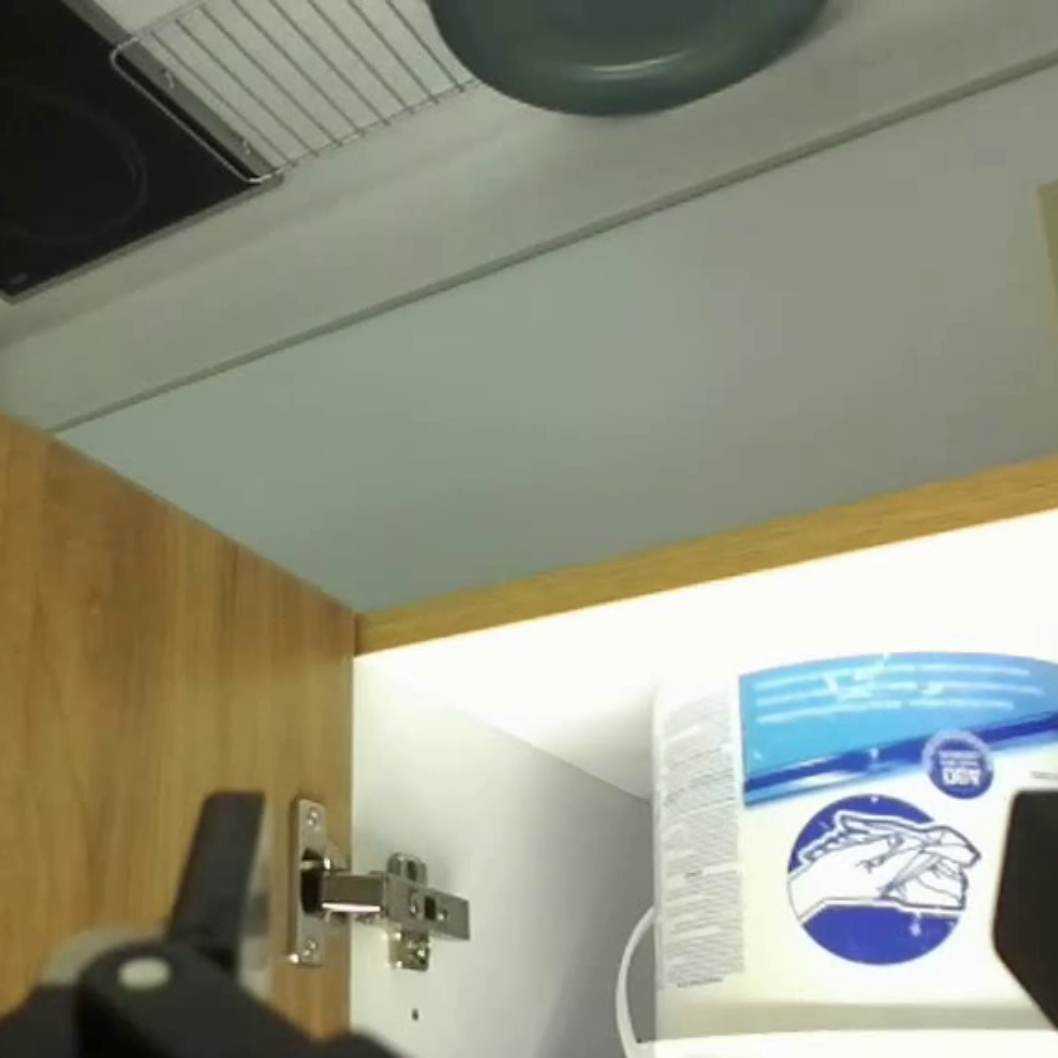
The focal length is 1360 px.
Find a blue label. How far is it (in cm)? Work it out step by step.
Pixel: (884, 864)
Edge pixels: (854, 961), (901, 801)
Apparent size = √((901 − 854)² + (961 − 801)²) = 167 px
Physical size ≈ 5.6 cm
Depth = focal length × physical size / apparent size = 1360 × 5.6 / 167 = 45.6 cm
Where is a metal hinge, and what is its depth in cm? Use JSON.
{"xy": [391, 895], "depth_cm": 48.9}
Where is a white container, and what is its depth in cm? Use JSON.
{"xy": [851, 756], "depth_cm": 46.8}
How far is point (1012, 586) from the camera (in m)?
0.45
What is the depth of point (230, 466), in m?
1.09
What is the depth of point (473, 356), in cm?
98.3
